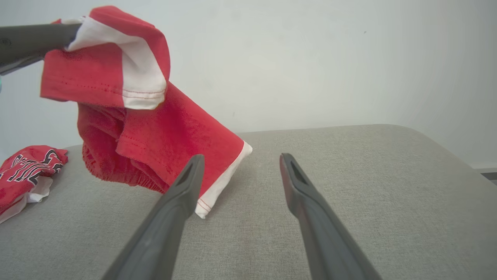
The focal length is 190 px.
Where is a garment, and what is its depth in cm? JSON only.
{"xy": [125, 147], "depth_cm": 18.1}
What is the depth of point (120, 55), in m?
0.167
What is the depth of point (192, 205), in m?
0.090
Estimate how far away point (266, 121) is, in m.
0.650
